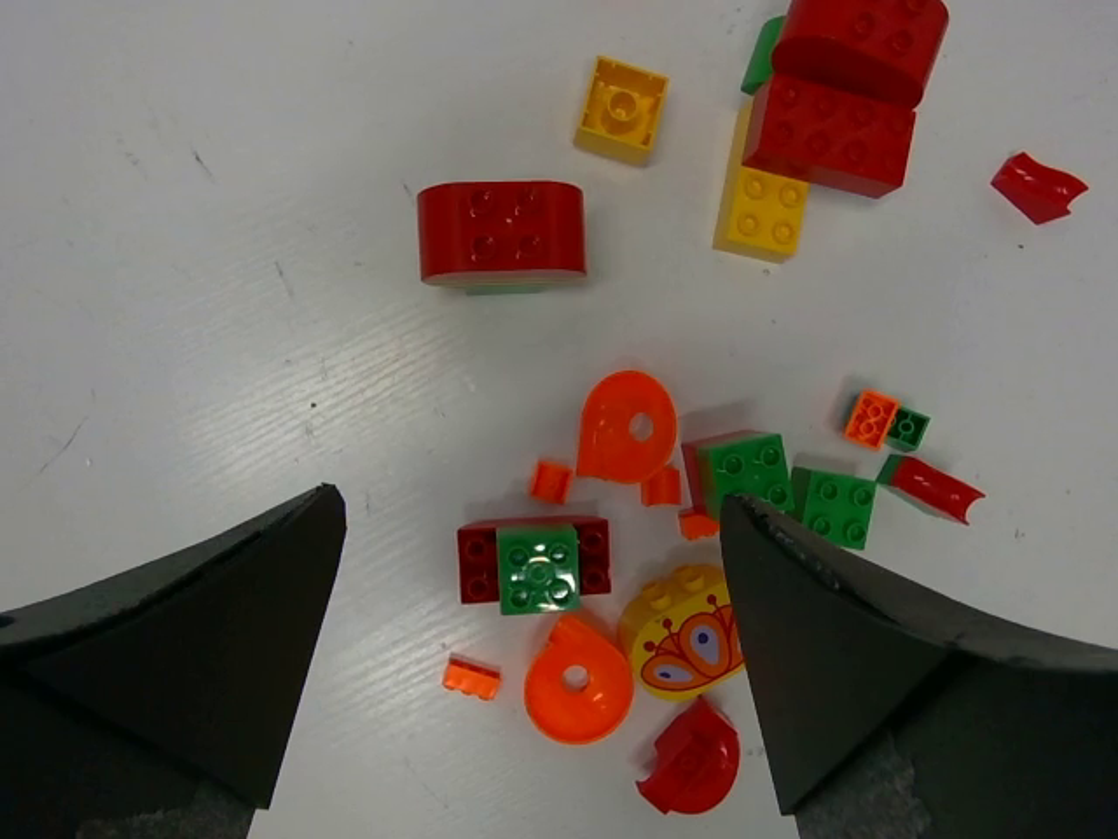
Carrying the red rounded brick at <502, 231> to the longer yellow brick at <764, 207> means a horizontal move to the right in the frame.
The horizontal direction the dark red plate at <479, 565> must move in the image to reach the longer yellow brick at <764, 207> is right.
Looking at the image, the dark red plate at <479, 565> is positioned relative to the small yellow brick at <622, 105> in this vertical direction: down.
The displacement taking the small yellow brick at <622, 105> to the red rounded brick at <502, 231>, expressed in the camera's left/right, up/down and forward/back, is 0.05 m left, 0.07 m down and 0.05 m back.
